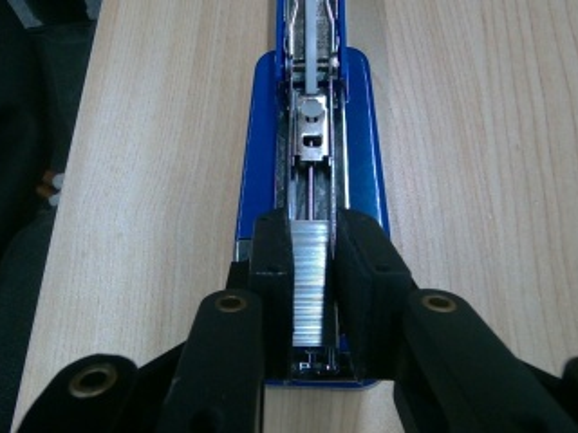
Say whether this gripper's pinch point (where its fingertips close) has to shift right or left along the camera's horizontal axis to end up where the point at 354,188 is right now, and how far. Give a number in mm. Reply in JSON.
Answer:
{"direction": "right", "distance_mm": 18}

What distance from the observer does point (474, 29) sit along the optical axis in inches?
6.96

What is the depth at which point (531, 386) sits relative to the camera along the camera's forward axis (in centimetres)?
5.2

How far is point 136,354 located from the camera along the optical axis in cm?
14.5

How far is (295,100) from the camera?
13.8 centimetres

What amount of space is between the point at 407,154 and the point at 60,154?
21.9 cm

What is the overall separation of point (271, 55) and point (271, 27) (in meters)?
0.028

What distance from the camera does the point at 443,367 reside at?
0.184 ft

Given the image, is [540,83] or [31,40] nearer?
[540,83]

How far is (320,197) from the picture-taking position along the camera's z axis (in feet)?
0.409

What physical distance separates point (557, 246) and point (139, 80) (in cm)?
18.8

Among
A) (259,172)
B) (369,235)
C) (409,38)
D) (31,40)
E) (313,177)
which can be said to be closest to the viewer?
(369,235)

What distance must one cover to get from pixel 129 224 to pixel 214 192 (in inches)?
1.48

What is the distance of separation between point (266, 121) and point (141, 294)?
0.277 ft

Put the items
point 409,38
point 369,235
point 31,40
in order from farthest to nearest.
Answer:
point 31,40, point 409,38, point 369,235

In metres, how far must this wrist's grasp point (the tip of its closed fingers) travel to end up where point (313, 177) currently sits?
0.026

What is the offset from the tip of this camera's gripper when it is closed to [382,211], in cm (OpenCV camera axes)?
(2.8, -0.8, 3.1)

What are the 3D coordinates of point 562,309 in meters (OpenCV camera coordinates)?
(0.097, 0.033, 0.141)

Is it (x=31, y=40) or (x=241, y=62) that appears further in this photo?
(x=31, y=40)

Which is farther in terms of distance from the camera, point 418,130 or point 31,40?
point 31,40

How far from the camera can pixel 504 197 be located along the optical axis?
154 millimetres

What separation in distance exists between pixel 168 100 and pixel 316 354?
0.134m

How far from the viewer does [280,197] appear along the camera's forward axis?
0.449 ft

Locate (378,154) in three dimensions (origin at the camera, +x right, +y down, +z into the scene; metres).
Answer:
(0.034, -0.024, 0.151)

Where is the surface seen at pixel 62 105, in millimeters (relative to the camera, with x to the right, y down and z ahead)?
(-154, -75, 260)

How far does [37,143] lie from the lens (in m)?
0.239

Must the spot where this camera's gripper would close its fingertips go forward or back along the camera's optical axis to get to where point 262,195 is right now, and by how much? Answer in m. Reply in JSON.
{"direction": "forward", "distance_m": 0.035}
